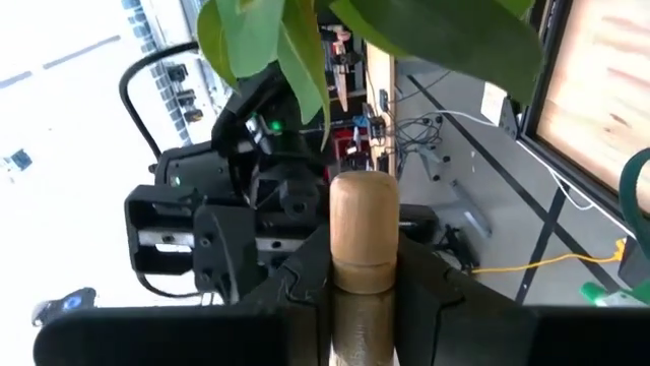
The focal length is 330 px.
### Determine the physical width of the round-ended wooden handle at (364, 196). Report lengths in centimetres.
My estimate is 1.6 cm.

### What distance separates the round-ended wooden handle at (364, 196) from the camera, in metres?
0.073 m or so.

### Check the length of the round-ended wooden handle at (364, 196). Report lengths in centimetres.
Probably 2.9 cm.

